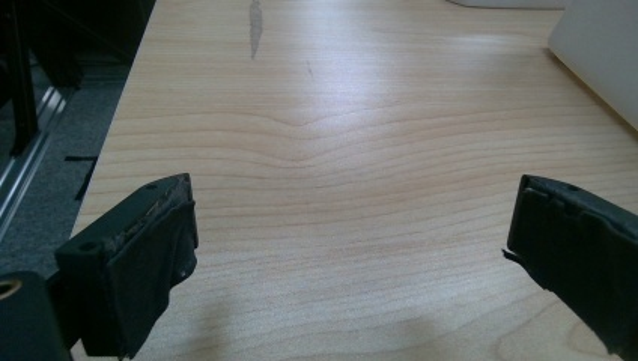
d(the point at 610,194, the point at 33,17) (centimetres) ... 121.1
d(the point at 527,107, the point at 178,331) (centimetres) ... 22.5
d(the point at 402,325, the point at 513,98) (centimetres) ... 17.3
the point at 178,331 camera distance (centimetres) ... 10.5
